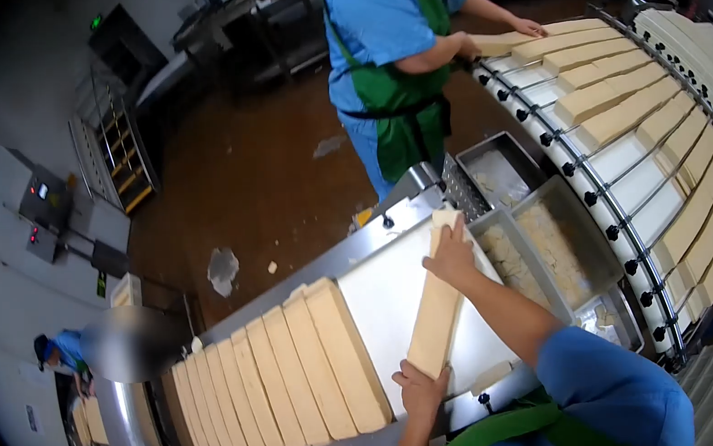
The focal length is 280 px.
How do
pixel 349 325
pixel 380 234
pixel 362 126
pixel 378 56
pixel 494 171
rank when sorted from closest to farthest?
pixel 378 56 → pixel 349 325 → pixel 380 234 → pixel 362 126 → pixel 494 171

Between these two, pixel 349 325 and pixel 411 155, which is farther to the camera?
pixel 411 155

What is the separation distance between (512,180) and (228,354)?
173.7cm

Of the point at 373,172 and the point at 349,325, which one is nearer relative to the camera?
the point at 349,325

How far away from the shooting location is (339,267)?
0.725 m

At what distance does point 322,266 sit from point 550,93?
841 mm

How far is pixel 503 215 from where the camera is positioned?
48.13 inches

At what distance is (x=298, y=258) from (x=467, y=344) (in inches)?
61.46

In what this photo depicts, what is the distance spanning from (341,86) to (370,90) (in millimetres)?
101

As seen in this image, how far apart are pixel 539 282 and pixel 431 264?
0.867m

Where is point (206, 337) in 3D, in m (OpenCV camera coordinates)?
(-0.569, 0.435, 0.885)

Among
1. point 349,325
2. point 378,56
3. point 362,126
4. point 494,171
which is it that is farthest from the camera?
point 494,171

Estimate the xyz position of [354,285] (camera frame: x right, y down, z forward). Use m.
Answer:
(-0.005, 0.158, 0.695)

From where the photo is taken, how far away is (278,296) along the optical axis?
0.794 meters

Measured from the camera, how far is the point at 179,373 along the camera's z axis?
832 millimetres

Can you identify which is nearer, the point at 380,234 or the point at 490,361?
the point at 490,361

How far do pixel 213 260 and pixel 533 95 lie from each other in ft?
8.313

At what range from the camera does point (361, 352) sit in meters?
0.602

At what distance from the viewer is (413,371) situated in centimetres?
50.5

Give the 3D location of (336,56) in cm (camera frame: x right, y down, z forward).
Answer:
(-6.0, -45.5, 66.8)

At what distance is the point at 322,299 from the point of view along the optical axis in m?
0.667

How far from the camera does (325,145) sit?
7.837 ft

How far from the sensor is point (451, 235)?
551mm
